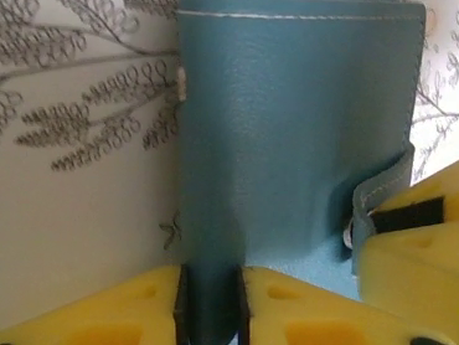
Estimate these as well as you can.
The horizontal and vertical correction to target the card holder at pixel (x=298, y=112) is 1.6 centimetres right and 3.2 centimetres up.
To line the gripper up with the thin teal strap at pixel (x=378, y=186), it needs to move 3.9 centimetres right.
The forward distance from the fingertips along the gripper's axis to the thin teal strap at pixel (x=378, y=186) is 2.5 centimetres.
